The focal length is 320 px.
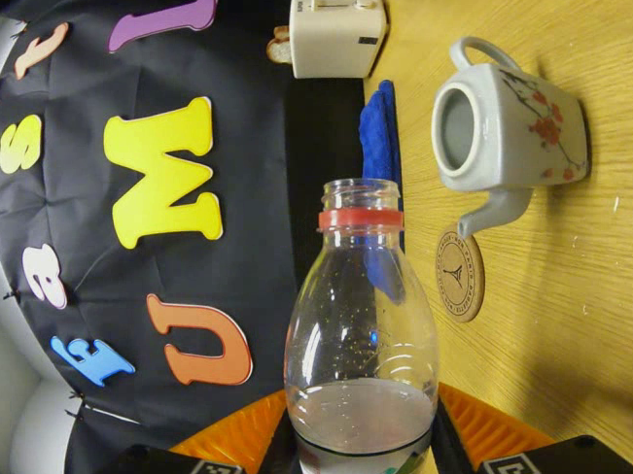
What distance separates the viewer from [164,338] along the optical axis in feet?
2.348

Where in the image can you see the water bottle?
(361,360)

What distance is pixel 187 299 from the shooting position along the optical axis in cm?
68.8

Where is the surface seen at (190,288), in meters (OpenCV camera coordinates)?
(-0.299, 0.131, 0.678)

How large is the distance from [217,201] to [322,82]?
347mm

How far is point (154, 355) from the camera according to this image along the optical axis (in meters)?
0.733

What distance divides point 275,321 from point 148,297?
1.148 feet

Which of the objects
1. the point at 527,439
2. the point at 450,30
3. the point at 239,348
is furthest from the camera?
the point at 239,348

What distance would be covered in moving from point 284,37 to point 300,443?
0.586 meters

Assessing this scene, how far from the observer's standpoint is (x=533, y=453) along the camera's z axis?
0.049m

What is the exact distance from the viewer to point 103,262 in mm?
686

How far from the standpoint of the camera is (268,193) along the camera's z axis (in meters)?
0.604

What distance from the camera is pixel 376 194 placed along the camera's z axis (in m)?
0.098

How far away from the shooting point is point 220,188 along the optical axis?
61.3 cm

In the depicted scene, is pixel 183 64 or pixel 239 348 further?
pixel 239 348

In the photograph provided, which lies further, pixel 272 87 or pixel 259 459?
pixel 272 87

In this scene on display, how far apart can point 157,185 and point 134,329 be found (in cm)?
45.2

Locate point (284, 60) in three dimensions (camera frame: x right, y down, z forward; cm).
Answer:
(-7.5, -37.6, 49.7)
